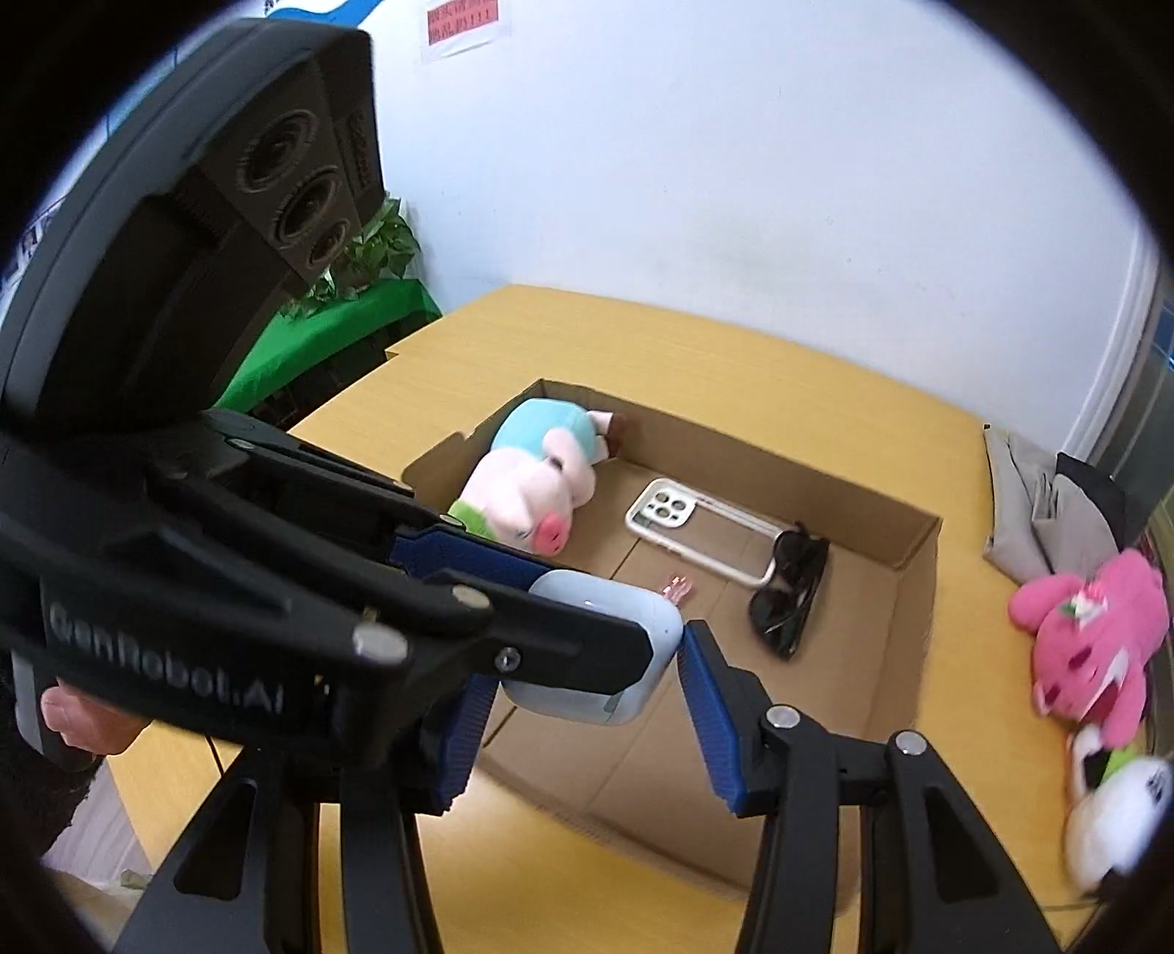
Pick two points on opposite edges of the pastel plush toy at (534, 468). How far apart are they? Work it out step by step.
True span ~ 10.1 cm
Endpoints: (492, 444), (589, 499)
Span in pixels = sqrt((589 - 492)**2 + (499 - 444)**2) = 112 px
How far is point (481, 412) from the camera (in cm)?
60.4
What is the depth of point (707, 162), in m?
0.608
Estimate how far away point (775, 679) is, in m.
0.327
